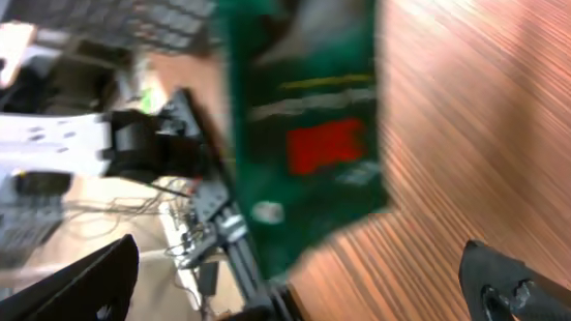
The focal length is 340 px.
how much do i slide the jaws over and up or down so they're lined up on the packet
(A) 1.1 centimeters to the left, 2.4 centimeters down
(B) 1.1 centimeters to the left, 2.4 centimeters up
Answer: B
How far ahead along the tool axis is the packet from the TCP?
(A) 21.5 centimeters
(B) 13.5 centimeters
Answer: B
